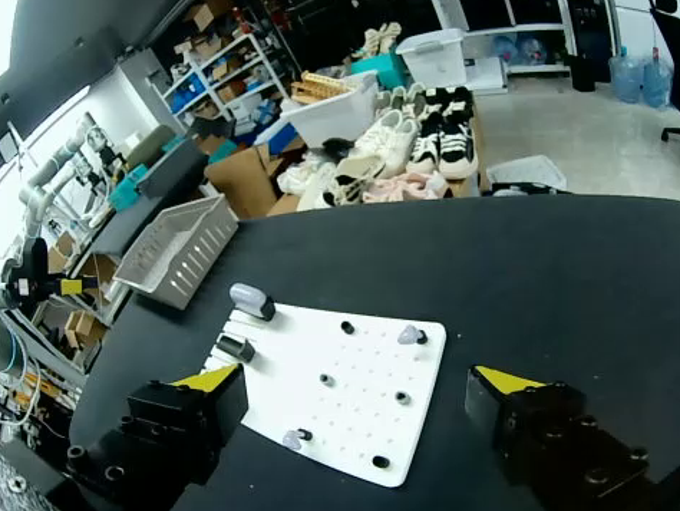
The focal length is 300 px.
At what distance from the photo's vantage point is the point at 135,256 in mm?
691

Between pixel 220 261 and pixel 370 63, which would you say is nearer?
pixel 220 261

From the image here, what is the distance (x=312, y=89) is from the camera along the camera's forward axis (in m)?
1.261

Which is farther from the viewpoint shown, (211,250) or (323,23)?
(323,23)

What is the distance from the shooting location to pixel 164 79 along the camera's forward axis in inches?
160.27

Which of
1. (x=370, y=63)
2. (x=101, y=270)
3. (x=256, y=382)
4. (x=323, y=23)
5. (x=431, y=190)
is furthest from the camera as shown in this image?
(x=323, y=23)

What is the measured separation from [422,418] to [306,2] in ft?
13.676

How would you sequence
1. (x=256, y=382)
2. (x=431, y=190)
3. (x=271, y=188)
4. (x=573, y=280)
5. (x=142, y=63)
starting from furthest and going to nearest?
(x=142, y=63) > (x=271, y=188) > (x=431, y=190) > (x=256, y=382) > (x=573, y=280)

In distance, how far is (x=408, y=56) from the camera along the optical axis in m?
1.100

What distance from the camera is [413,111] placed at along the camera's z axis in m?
1.081

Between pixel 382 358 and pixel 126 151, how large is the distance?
4.968 meters

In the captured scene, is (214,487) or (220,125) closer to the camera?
(214,487)

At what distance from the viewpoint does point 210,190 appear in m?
1.553

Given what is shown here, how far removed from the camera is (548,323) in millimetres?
225

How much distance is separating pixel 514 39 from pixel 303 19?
2.518m

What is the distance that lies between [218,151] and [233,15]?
5.648 feet

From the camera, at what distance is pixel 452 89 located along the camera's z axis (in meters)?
1.037

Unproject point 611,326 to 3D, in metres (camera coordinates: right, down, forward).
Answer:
(0.247, 0.065, 0.187)

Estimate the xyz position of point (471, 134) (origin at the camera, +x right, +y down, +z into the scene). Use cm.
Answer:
(39.2, -36.9, 80.1)

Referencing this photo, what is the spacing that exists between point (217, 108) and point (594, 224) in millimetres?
4661

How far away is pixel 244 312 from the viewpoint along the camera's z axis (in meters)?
0.412

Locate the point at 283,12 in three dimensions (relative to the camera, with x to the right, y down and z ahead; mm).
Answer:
(-739, -2950, 2757)

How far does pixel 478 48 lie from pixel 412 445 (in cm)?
331.6
